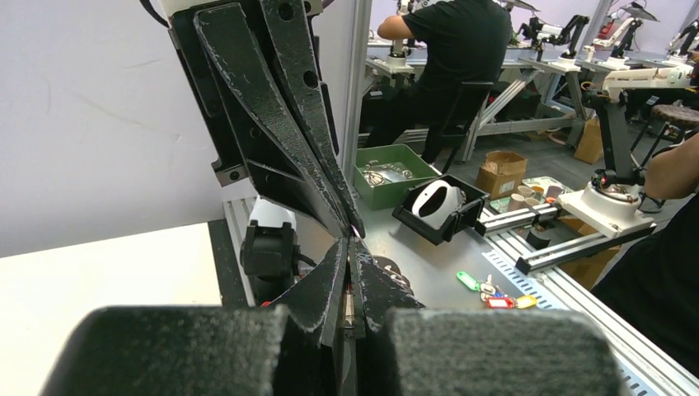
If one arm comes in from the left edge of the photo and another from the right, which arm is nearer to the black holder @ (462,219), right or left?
right
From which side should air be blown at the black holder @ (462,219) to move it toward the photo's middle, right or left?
right
